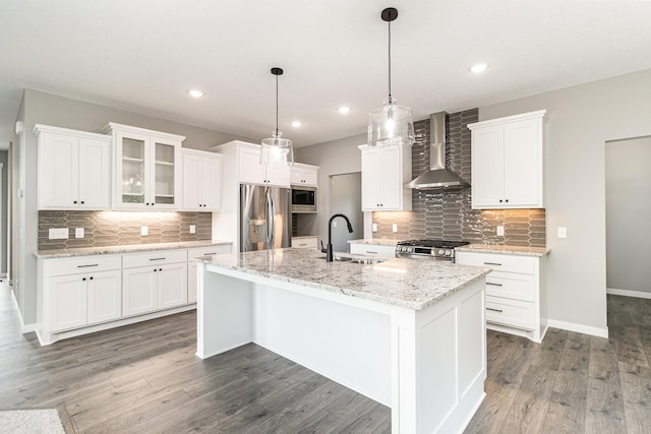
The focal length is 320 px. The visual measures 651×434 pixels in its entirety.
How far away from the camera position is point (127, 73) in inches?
122

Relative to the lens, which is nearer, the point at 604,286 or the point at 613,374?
the point at 613,374

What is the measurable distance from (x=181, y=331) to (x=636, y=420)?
379cm

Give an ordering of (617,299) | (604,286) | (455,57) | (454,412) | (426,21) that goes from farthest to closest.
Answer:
(617,299), (604,286), (455,57), (426,21), (454,412)

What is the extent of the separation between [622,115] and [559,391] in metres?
2.77

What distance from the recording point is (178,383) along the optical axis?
2.42m

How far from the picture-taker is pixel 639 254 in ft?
15.5

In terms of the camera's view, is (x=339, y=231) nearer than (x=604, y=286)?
No

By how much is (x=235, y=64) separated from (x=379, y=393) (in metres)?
2.94

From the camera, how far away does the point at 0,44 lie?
2549 mm

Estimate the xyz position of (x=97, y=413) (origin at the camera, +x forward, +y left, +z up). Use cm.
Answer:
(207, 146, -126)

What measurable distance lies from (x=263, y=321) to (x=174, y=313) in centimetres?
180

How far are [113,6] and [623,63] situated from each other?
4213mm

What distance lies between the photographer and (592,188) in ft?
11.1

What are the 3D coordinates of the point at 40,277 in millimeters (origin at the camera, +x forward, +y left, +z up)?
(3359, 2970, -635)

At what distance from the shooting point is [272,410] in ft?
6.85

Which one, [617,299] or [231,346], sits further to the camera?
[617,299]

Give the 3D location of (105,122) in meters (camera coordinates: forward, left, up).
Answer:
(3.98, 2.72, 1.17)

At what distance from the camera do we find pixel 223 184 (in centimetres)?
486

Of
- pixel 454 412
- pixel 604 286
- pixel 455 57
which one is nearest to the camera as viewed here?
pixel 454 412

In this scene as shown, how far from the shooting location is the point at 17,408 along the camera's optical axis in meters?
2.13

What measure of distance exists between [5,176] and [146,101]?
15.8 ft

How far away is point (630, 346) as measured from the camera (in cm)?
304
